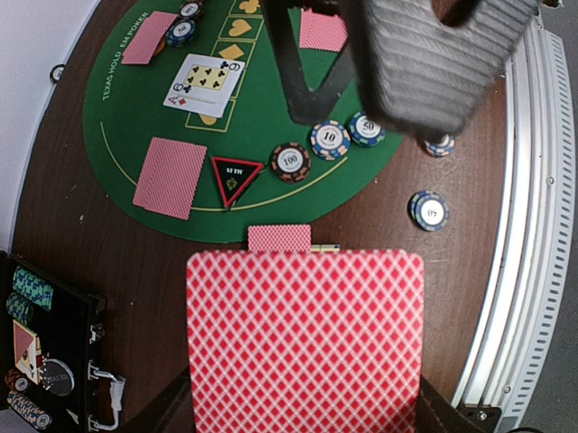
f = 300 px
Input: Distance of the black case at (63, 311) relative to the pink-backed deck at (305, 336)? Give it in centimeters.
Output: 40.5 cm
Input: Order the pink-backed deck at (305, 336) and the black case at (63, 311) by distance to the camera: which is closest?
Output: the pink-backed deck
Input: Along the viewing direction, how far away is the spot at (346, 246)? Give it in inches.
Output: 12.5 in
